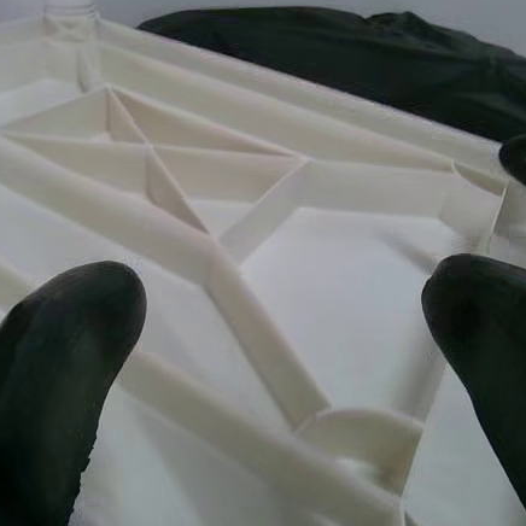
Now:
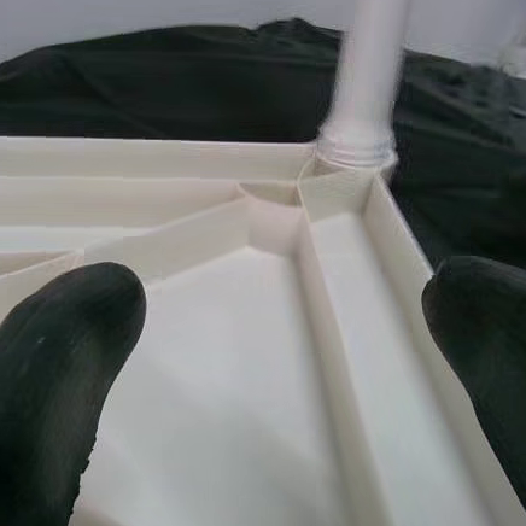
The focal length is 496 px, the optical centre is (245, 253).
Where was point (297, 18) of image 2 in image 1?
[410, 13]
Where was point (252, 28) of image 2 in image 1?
[366, 17]
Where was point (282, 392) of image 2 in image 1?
[400, 293]
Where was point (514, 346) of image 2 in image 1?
on the gripper
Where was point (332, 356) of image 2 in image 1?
hidden
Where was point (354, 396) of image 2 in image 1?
hidden
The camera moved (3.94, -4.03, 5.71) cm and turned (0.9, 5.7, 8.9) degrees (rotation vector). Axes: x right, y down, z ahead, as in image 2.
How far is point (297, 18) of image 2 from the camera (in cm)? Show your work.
Match in image 1: (410, 13)
Lens distortion: small
Corrected for the turn = (410, 13) rotated by (-0.9, -5.7, -8.9) degrees = (319, 10)
Shift in x = 319 - 297 = 22 px
Pixels from centre = 319 - 245 = 74 px
Depth = (focal length · move right - pixels from centre · move ahead) / shift = (496 · 3.94 - 74 · 5.71) / 22 = (1954.24 - 422.54) / 22 = 1531.7 / 22 = 69.6 cm
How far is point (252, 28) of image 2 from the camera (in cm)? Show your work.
Match in image 1: (366, 17)
Lens distortion: small
Corrected for the turn = (366, 17) rotated by (-0.9, -5.7, -8.9) degrees = (278, 18)
Shift in x = 278 - 252 = 26 px
Pixels from centre = 278 - 245 = 33 px
Depth = (focal length · move right - pixels from centre · move ahead) / shift = (496 · 3.94 - 33 · 5.71) / 26 = (1954.24 - 188.43) / 26 = 1765.81 / 26 = 67.9 cm
